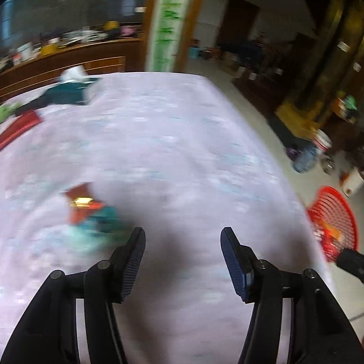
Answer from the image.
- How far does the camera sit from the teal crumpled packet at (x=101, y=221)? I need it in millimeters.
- Around 209 millimeters
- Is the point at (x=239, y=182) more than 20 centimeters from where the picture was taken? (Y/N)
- Y
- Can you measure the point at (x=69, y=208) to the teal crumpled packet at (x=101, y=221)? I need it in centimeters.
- Around 7.2 centimeters
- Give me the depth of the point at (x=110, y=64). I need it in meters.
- Around 0.764 meters
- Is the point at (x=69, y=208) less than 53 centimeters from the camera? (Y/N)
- Y
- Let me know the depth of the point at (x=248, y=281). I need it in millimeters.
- Around 66 millimeters
